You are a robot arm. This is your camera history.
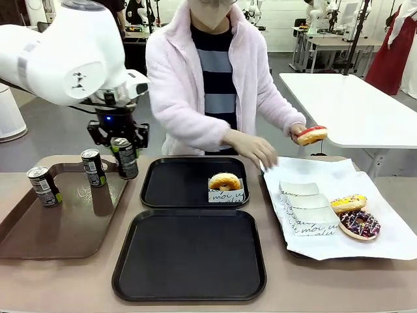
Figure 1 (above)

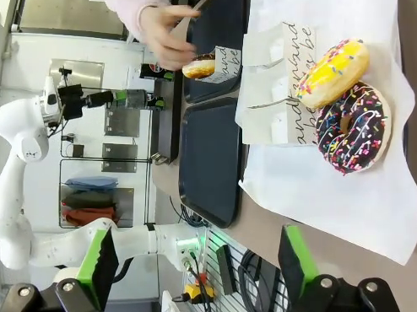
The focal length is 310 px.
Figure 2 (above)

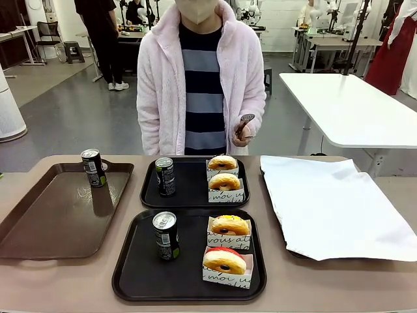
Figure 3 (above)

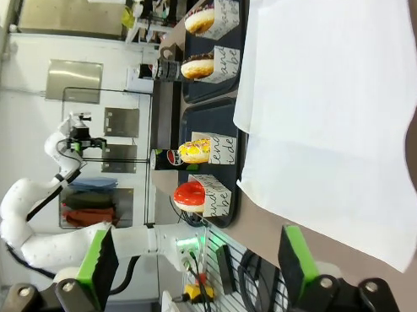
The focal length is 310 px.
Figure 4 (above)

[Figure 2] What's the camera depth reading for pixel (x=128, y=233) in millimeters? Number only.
1005

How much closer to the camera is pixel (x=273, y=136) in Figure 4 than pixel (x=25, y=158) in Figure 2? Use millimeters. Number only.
253

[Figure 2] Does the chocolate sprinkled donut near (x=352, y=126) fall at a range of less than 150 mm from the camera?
No.

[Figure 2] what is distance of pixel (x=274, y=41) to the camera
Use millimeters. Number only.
385

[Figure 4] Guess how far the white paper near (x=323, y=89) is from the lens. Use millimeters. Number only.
344

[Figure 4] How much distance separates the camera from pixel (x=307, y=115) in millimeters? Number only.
369

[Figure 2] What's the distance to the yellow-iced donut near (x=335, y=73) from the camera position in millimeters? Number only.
248

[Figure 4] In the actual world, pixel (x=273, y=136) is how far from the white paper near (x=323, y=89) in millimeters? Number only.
112

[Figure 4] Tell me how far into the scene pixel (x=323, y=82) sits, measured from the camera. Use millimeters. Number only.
344

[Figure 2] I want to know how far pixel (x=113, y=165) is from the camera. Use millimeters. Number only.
3760

